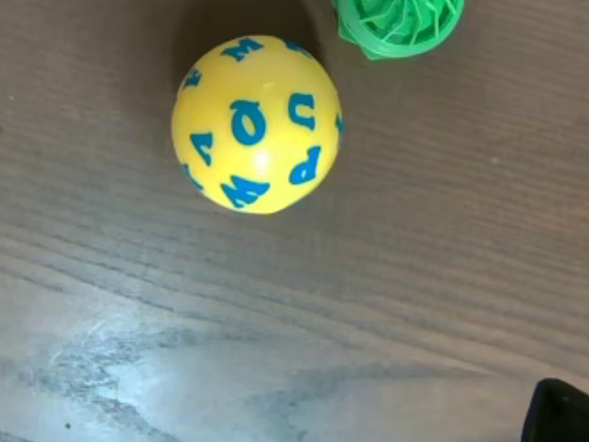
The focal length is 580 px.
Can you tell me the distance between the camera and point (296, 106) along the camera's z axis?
0.195 m

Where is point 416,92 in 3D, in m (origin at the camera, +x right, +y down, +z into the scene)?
(0.054, -0.058, 0.265)

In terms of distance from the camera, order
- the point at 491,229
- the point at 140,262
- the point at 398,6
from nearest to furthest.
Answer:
the point at 398,6 < the point at 140,262 < the point at 491,229

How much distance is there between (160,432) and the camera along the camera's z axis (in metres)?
0.263

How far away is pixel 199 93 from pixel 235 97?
15mm

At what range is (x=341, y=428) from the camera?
27.7cm

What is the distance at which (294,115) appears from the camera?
0.194m

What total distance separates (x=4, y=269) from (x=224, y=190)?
0.114 metres

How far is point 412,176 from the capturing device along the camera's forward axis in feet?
0.883

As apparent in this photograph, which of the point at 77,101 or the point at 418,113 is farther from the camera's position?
the point at 418,113

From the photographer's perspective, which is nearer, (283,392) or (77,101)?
(77,101)

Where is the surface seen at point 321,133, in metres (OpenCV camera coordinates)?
(0.009, -0.030, 0.201)

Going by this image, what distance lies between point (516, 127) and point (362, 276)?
0.098m

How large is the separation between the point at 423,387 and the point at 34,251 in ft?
0.619

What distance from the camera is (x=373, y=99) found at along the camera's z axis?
0.262 meters

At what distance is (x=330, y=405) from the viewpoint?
10.82 inches

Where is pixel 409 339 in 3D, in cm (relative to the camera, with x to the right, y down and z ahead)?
(5.2, 5.5, 27.8)

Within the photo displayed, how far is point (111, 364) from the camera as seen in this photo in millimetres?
257

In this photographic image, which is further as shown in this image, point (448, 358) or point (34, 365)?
point (448, 358)

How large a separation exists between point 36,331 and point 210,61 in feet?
0.472

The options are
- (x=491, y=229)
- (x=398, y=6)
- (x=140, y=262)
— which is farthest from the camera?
(x=491, y=229)

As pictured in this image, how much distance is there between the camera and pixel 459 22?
0.265m

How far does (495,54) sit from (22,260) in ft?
0.755
